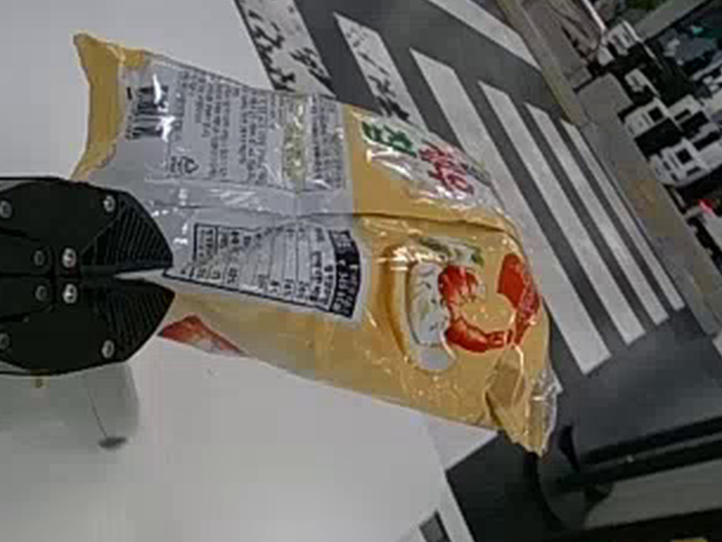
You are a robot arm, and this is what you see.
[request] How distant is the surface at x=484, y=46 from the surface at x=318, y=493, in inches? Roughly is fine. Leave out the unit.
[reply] 199
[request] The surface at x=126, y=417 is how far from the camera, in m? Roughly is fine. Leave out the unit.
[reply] 0.32
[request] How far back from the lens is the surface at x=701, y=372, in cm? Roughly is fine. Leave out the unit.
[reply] 457
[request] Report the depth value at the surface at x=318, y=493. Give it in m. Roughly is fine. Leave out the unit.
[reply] 0.40
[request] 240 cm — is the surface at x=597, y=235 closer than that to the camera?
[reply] no
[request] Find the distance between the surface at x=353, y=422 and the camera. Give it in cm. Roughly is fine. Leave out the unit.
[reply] 46
